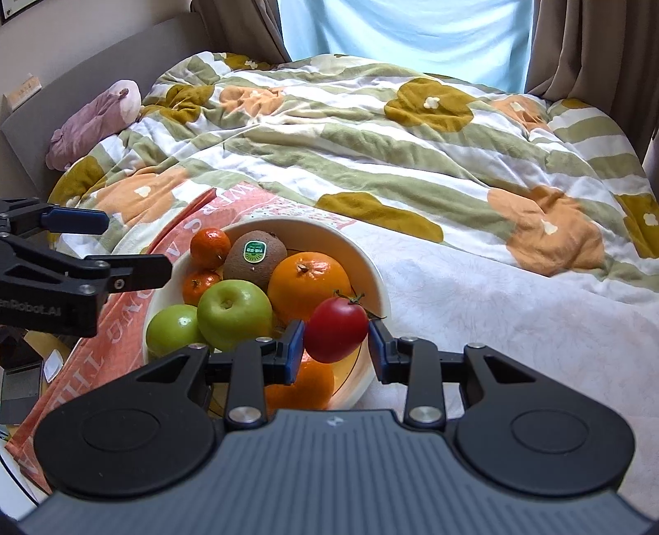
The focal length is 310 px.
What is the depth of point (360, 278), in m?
0.239
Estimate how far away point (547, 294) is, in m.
0.241
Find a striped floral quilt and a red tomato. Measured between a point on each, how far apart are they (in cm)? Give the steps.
Striped floral quilt: pixel (371, 144), depth ~ 70.2 cm
Red tomato: pixel (336, 333), depth ~ 13.5 cm
Gap in the image plane ~ 31.1 cm
Depth gap = 70.2 - 13.5 = 56.7 cm
Total distance = sqrt(gap in the image plane**2 + depth gap**2) = sqrt(31.1**2 + 56.7**2) = 64.7 cm
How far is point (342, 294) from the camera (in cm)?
21.8
